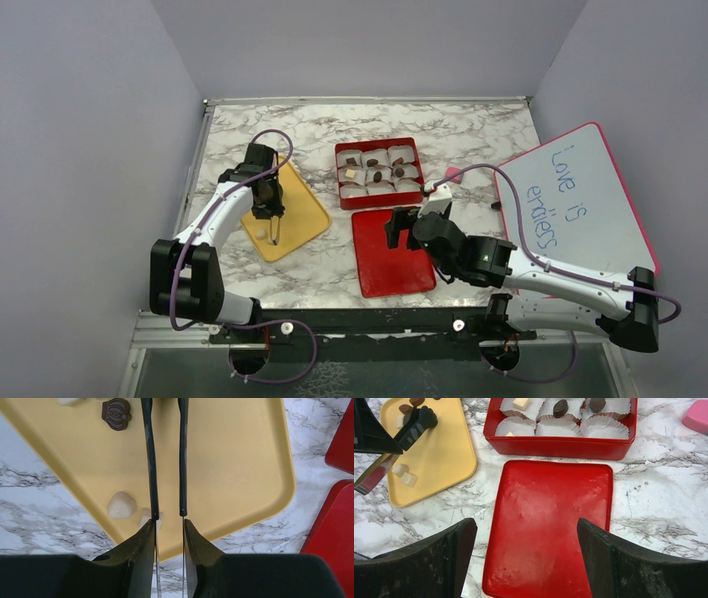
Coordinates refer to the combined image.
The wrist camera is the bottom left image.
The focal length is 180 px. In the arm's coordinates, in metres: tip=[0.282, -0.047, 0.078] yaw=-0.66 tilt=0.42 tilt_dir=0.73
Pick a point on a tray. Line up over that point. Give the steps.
Tray: at (233, 460)
Going straight down, the gripper lands at: (167, 491)
Offset right in the picture ≈ 0.073 m
Offset up in the picture ≈ 0.035 m
Picture right, in the arm's axes = (cos(yaw), sin(yaw)) = (cos(-0.66), sin(-0.66)) = (0.790, -0.613)
Picture up, in the arm's axes = (-sin(yaw), cos(yaw)) = (0.613, 0.790)
Move = offset right · picture right + offset up · picture up = 0.073 · (0.790, -0.613) + 0.035 · (0.613, 0.790) = (0.079, -0.017) m
Target = tip + move = (0.282, -0.047) + (0.079, -0.017) = (0.361, -0.064) m
Length of the move = √(0.079² + (-0.017)²) = 0.081 m
Lined up already (within 0.02 m)? 0.081 ≥ 0.02, so no
